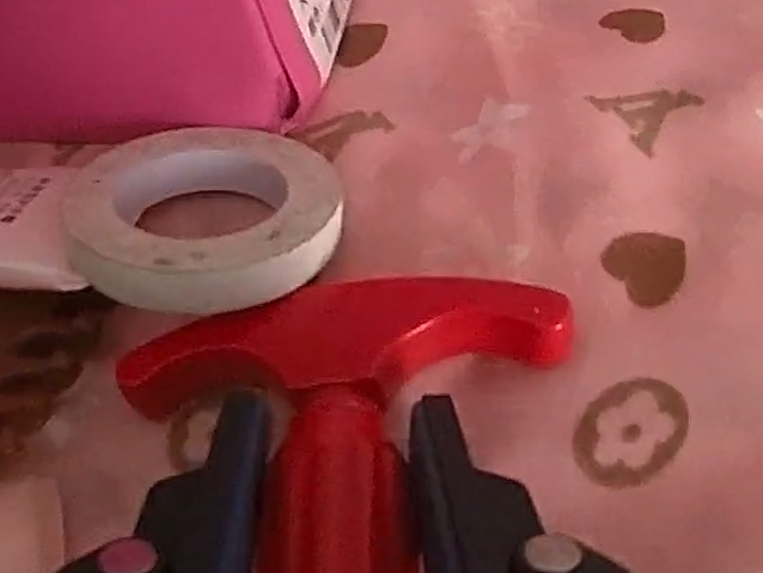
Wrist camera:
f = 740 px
Input: With x increasing rightward, is the step dx from the image centre to the white tape roll positive? Format: JSON
Output: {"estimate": "no"}
Input: On which side should I place a label so it sits over the white tape roll, left or right? Format: JSON
Output: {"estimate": "left"}
